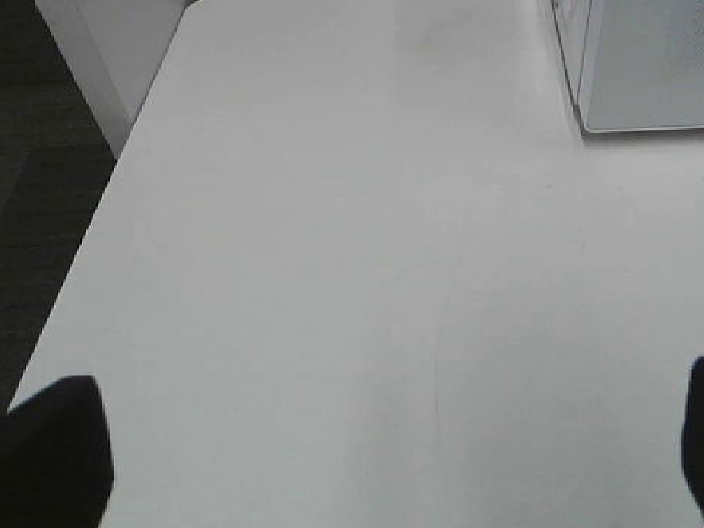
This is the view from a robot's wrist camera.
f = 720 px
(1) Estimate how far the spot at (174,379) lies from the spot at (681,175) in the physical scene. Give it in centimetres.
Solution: 35.8 cm.
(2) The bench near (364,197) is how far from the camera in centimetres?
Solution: 51.3 cm.
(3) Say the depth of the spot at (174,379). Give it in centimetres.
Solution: 43.6 cm.
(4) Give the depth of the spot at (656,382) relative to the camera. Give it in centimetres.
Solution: 39.1 cm.
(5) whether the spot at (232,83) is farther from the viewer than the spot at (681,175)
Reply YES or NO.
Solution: YES.
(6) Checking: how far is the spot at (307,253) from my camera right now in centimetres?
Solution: 48.7 cm.
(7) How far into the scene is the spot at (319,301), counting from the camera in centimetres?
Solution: 45.9 cm.
